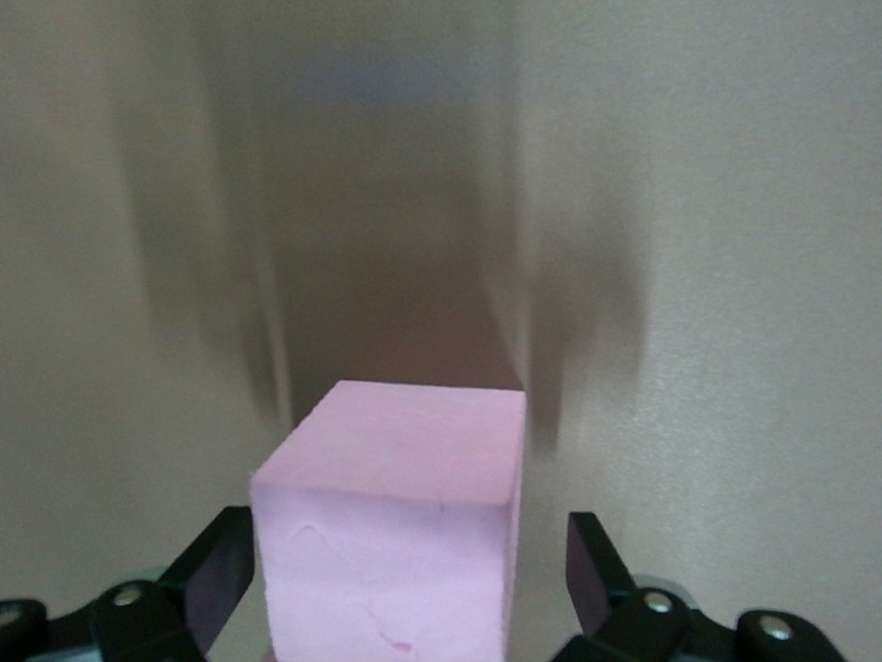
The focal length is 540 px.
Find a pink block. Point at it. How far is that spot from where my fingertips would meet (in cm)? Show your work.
Where the fingertips would meet: at (411, 539), depth ≈ 16.4 cm
Pink block: at (383, 502), depth ≈ 11.4 cm
Ahead = object depth - fingertip depth = 11.4 - 16.4 = -5.0 cm
Right of the fingertips ≈ -0.3 cm
Down from the fingertips ≈ -2.7 cm
Distance = √(ahead² + right² + down²) = √((-5.0)² + (-0.3)² + (-2.7)²) = 5.7 cm
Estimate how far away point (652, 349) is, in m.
0.157
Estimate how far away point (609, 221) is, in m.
0.147
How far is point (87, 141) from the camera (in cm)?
16.6
